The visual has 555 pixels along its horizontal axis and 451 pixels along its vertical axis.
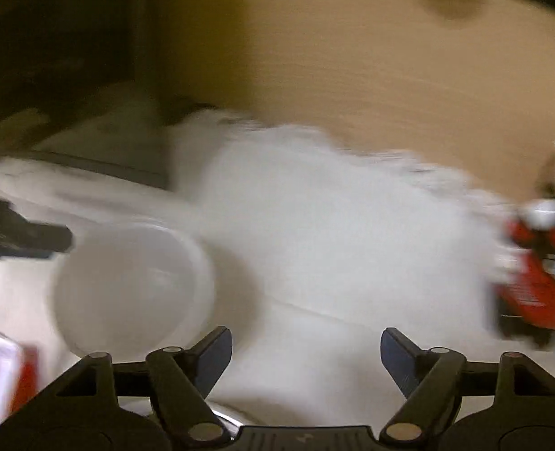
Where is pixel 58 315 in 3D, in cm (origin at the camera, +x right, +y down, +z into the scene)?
(-19.9, 7.5, 24.8)

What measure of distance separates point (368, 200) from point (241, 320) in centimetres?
17.7

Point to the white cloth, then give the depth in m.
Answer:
[323,229], 0.344 m

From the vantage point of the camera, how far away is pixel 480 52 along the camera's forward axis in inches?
9.28

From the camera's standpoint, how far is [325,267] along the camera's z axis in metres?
0.34

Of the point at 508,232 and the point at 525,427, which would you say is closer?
the point at 525,427

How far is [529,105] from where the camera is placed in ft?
0.77

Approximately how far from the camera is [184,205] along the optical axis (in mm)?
387

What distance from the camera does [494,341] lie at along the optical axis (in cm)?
27.2

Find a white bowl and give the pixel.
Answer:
(130, 283)

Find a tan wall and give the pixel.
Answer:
(368, 75)

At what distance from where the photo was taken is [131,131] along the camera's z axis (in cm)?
32.3

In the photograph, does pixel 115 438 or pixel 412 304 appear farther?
pixel 412 304

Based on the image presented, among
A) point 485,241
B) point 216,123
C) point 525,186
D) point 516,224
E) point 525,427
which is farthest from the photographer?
point 216,123

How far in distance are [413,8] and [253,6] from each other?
16.7cm

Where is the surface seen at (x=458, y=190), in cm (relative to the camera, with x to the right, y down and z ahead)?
(19.0, -4.0, 31.8)

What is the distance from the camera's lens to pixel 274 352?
11.60 inches

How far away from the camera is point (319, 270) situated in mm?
337

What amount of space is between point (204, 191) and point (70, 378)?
32.5cm

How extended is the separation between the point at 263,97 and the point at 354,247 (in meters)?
0.20
